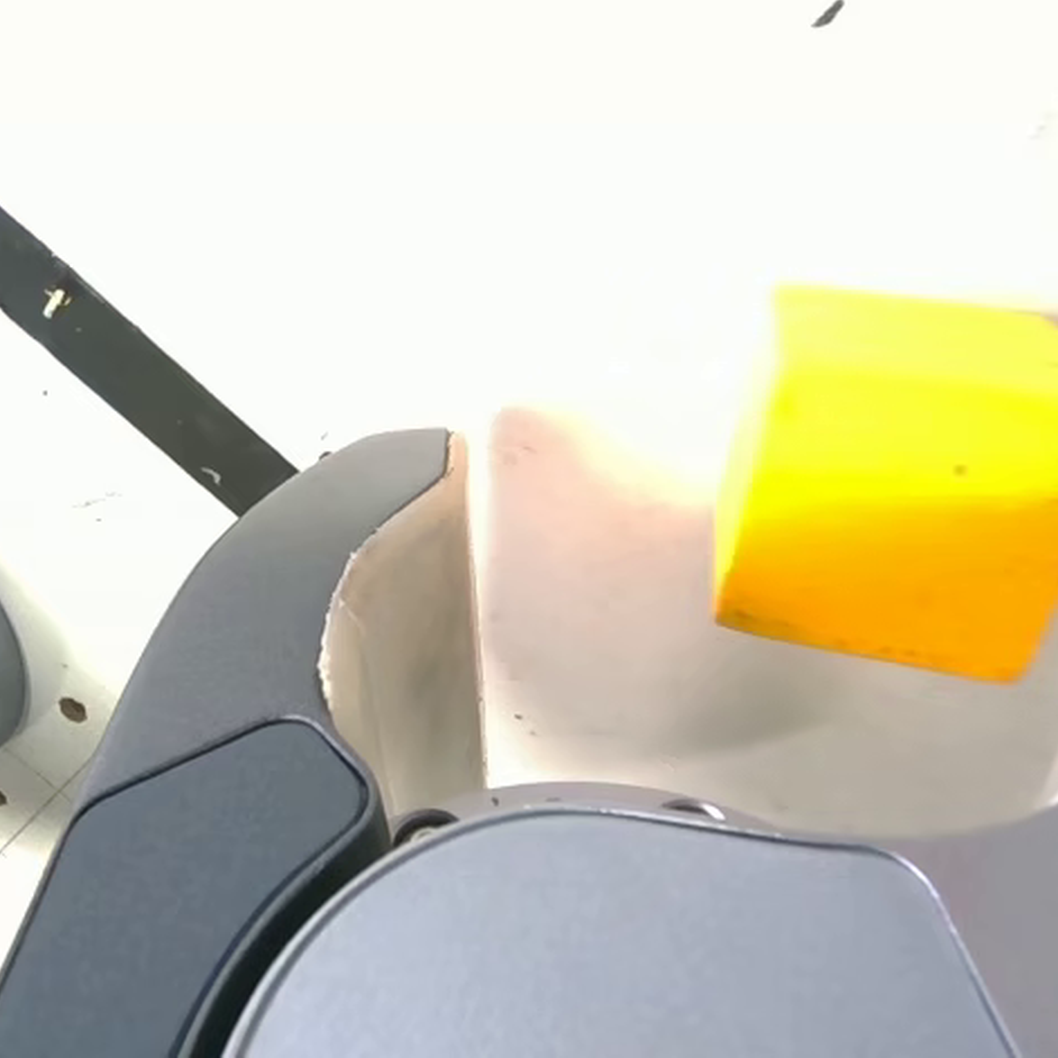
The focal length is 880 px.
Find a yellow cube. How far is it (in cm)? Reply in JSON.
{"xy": [931, 452], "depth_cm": 10.4}
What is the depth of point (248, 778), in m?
0.069
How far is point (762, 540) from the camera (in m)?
0.114
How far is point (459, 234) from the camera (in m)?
0.146
